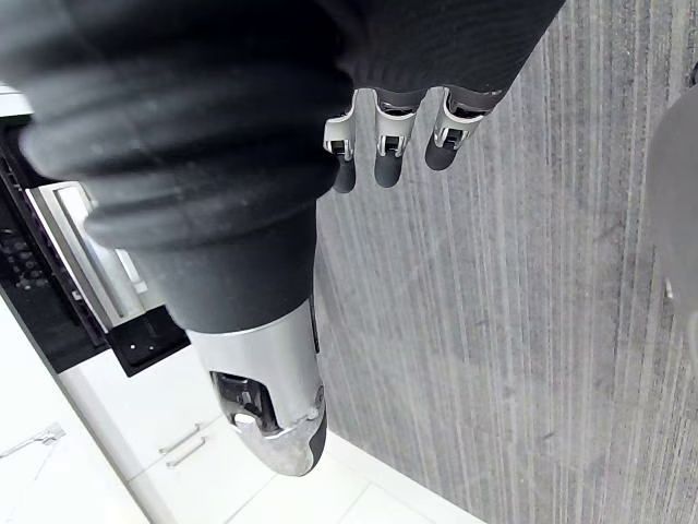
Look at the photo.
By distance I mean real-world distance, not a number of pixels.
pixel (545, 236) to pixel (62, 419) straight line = 53.1in
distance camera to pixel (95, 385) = 38.0in
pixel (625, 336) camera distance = 22.2in
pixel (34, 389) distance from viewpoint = 35.9in
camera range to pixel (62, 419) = 38.1in
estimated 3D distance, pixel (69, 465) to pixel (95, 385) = 15.4in
